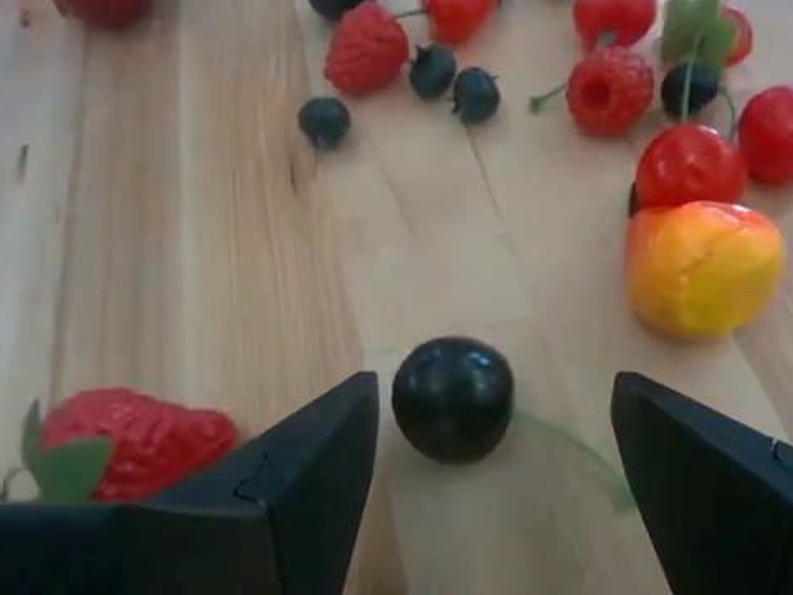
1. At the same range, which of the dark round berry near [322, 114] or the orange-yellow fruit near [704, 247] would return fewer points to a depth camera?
The dark round berry
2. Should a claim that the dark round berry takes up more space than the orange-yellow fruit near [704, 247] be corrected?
Yes
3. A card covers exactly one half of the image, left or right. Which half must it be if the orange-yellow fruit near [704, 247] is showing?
Left
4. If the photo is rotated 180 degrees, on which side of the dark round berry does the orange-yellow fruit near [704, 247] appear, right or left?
Left
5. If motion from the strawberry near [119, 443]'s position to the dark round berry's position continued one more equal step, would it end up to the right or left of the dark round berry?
Right
